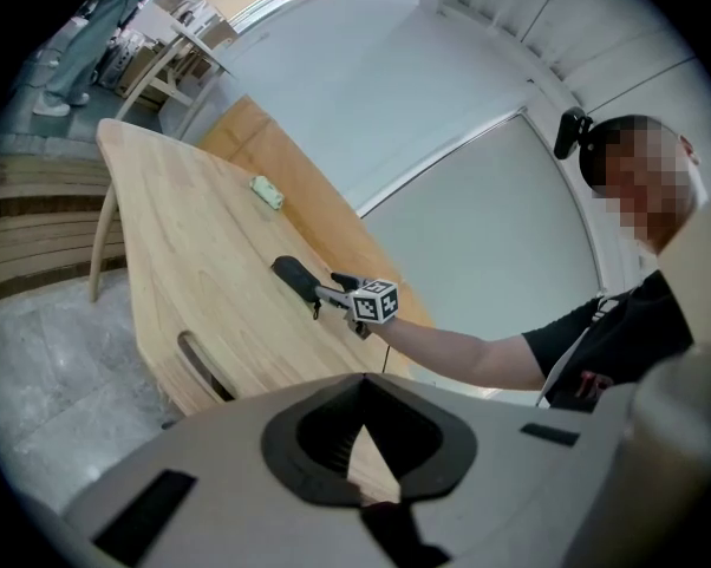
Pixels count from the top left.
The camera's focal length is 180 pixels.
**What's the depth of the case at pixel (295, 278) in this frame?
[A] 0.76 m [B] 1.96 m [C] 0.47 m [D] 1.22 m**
[C] 0.47 m

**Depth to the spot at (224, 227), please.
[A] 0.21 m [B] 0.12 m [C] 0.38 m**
[C] 0.38 m

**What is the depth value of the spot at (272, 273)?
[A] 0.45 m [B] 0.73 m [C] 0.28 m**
[A] 0.45 m

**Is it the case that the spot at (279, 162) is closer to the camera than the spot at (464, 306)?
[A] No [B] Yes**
[B] Yes

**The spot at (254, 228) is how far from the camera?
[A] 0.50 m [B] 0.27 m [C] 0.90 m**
[A] 0.50 m

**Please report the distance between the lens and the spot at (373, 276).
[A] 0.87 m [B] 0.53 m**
[A] 0.87 m

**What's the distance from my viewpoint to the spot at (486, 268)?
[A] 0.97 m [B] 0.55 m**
[A] 0.97 m

